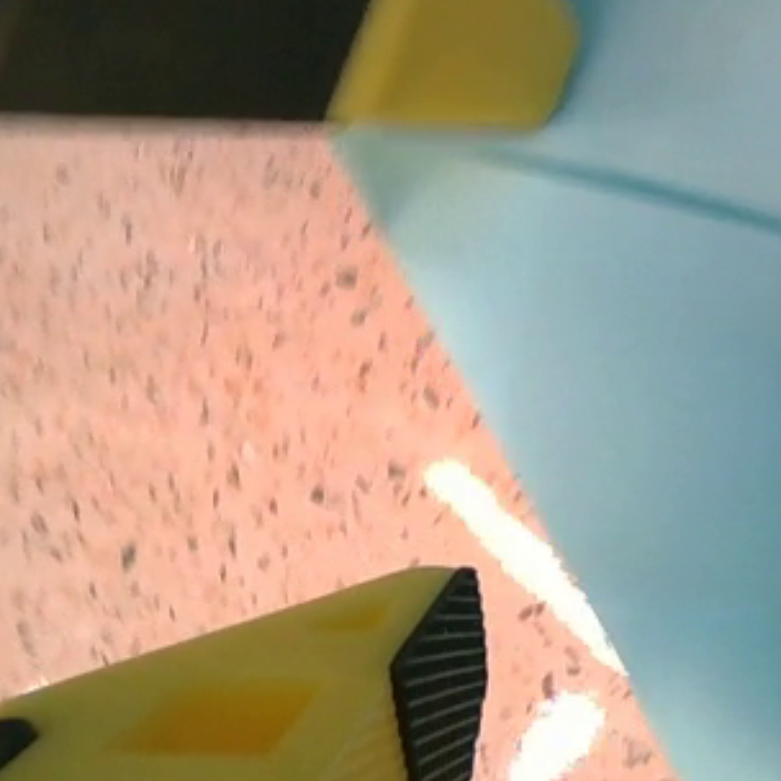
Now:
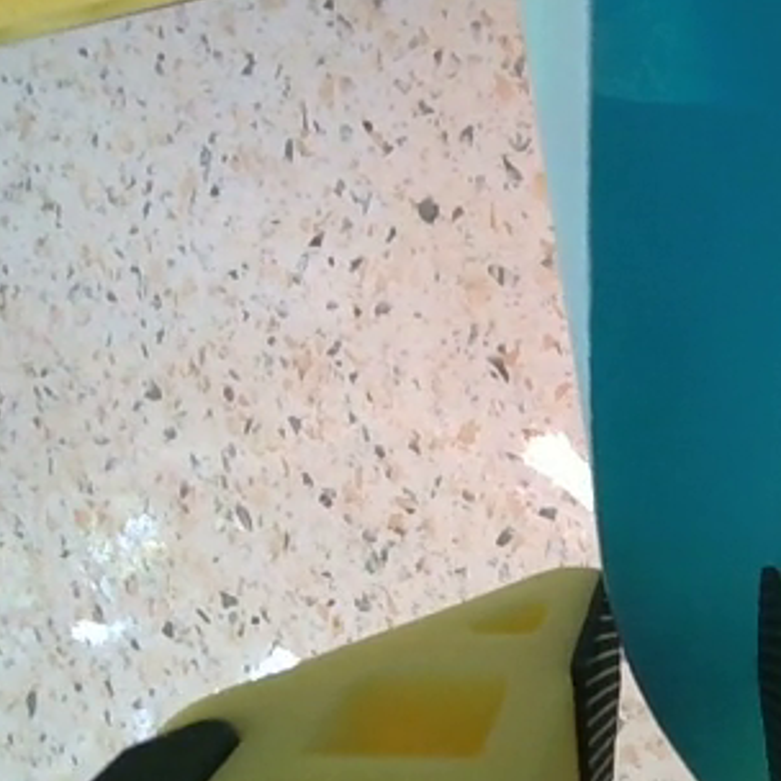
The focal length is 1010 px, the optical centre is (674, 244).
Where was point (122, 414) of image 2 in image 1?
[305, 296]
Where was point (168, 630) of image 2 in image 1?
[317, 496]
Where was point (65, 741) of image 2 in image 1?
[163, 596]
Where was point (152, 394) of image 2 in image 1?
[346, 280]
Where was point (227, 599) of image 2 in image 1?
[394, 471]
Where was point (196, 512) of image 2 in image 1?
[375, 390]
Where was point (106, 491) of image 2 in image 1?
[269, 364]
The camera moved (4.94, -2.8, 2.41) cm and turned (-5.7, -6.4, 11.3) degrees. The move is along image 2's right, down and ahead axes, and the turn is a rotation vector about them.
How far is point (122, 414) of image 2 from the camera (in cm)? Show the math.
Same point in image 1: (305, 296)
Lens distortion: small
Without the rotation = (305, 296) rotated by (5.7, 6.4, -11.3) degrees = (436, 254)
Disparity in x = 436 - 122 = 314 px
Pixels from centre = 436 - 674 = -238 px
Depth = (focal length · move right - pixels from centre · move ahead) / disparity = (1010 · 4.94 - (-238) · 2.41) / 314 = (4989.4 - (-573.58)) / 314 = 5562.98 / 314 = 17.7 cm
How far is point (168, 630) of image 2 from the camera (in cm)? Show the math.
Same point in image 1: (317, 496)
Lens distortion: small
Without the rotation = (317, 496) rotated by (5.7, 6.4, -11.3) degrees = (488, 437)
Disparity in x = 488 - 168 = 320 px
Pixels from centre = 488 - 674 = -186 px
Depth = (focal length · move right - pixels from centre · move ahead) / disparity = (1010 · 4.94 - (-186) · 2.41) / 320 = (4989.4 - (-448.26)) / 320 = 5437.66 / 320 = 17.0 cm
